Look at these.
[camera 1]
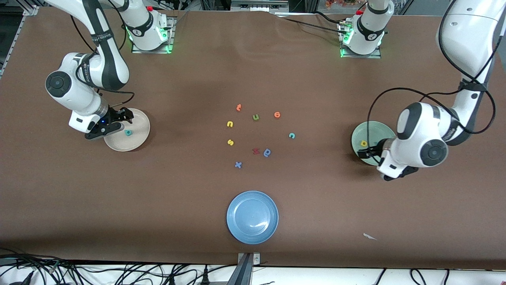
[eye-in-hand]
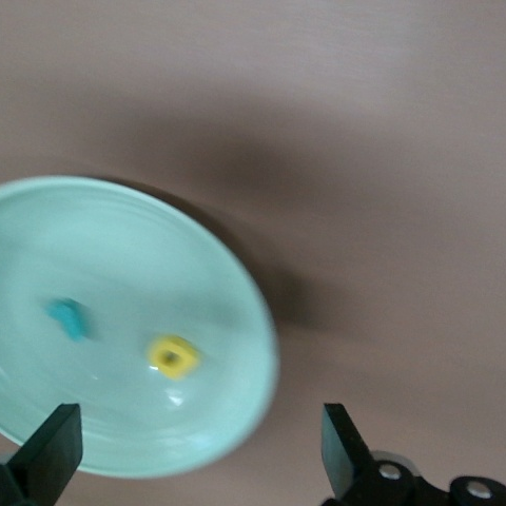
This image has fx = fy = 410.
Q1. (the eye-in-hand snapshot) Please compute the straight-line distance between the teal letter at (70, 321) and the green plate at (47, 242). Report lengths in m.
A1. 0.05 m

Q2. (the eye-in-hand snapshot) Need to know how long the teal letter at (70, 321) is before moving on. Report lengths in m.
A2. 0.03 m

